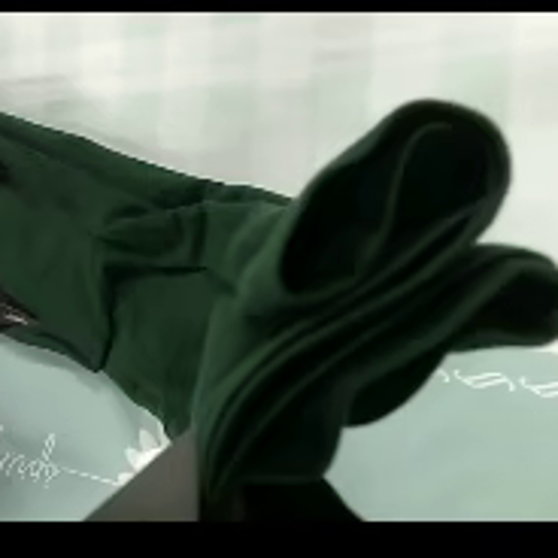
From where the picture was taken, pixel (x=435, y=389) is about 16.0 in away.
Of pixel (x=131, y=465) and pixel (x=553, y=195), the more remote from the camera is pixel (x=131, y=465).
The photo places pixel (x=307, y=144) at a depth of 17.6 in.
The photo places pixel (x=350, y=77) at a depth of 17.2 in.
The depth of pixel (x=177, y=268) is 18.2 in.
The distance of pixel (x=131, y=465) from pixel (x=177, y=268) is about 6.3 in.
Pixel (x=125, y=183) lies at roughly 19.2 in from the camera.
Pixel (x=307, y=144) lies at a distance from pixel (x=553, y=195) of about 5.8 in.
